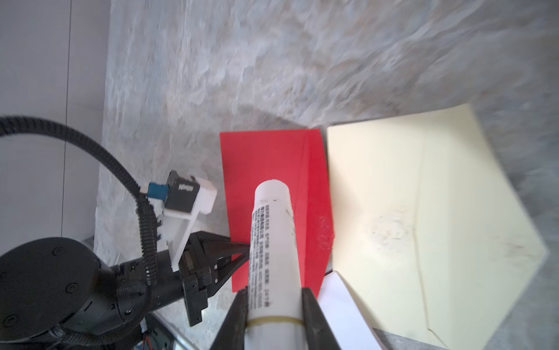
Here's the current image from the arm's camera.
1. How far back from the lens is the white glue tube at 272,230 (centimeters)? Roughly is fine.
around 10 cm
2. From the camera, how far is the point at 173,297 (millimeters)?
around 209 mm
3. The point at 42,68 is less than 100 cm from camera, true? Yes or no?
yes
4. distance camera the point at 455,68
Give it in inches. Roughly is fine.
around 7 in
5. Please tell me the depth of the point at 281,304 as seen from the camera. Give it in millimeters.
around 77 mm
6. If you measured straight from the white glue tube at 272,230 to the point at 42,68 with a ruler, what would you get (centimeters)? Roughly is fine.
around 64 cm
